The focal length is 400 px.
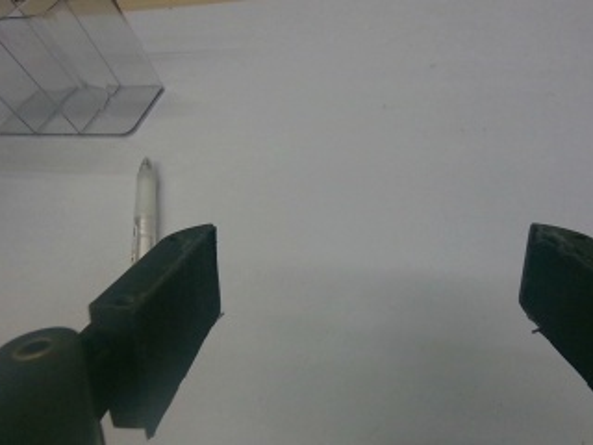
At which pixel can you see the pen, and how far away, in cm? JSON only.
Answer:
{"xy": [143, 199], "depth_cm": 23.7}

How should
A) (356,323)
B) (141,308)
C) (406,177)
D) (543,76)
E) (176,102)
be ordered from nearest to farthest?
(141,308), (356,323), (406,177), (543,76), (176,102)

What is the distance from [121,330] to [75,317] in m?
0.17

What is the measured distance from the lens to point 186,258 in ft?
0.27

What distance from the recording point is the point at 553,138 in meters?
0.21

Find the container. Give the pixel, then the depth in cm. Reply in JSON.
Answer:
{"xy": [60, 75], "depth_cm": 26.9}

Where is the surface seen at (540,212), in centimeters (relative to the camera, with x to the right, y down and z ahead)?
(11.8, -0.5, 18.4)

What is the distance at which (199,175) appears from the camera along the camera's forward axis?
0.827 feet

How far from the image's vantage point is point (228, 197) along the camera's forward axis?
23.5 cm

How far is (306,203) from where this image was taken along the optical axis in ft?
0.72

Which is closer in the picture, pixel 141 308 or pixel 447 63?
pixel 141 308

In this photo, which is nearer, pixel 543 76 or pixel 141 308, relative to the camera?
pixel 141 308

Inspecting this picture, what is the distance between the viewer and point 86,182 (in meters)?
0.27

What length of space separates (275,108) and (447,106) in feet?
0.37

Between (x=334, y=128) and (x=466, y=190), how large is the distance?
9.1 cm

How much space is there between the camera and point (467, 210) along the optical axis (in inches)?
7.64

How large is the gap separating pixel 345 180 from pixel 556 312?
15.1 cm

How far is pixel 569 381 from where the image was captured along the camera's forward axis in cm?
14.0

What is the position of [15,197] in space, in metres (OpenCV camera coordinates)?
(-0.182, -0.016, 0.278)
